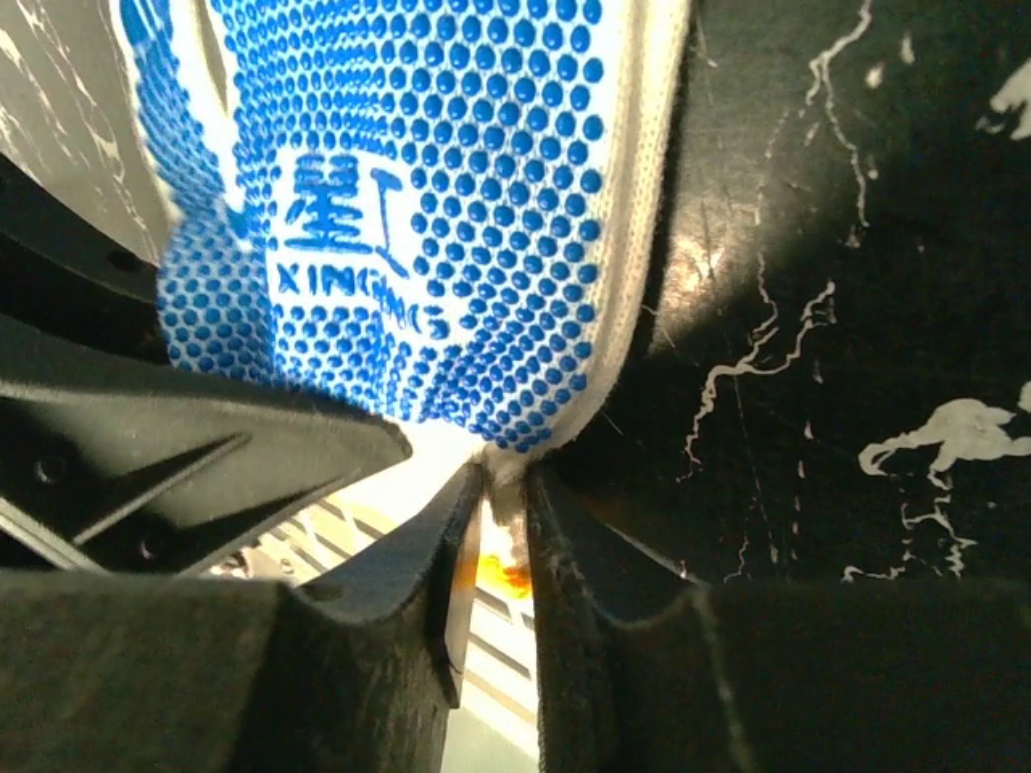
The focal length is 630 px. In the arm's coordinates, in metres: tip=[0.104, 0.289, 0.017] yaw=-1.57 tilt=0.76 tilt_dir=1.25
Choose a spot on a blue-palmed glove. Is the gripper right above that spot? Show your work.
Blue-palmed glove: pixel (409, 186)
Where the gripper would land: (506, 476)
Gap right in the image ≈ -0.012 m
Gap up in the image ≈ 0.068 m
Image right, in the arm's axes = (cos(yaw), sin(yaw)) = (cos(-1.57), sin(-1.57)) = (0.001, -1.000)
Image up, in the arm's axes = (-sin(yaw), cos(yaw)) = (1.000, 0.001)
Move = gap right × image right + gap up × image up = -0.012 × (0.001, -1.000) + 0.068 × (1.000, 0.001) = (0.068, 0.012) m
Target = tip + move = (0.104, 0.289) + (0.068, 0.012) = (0.172, 0.301) m
Length of the move = √(0.068² + 0.012²) = 0.069 m
Lined up (within 0.02 m)? 0.069 ≥ 0.02, so no
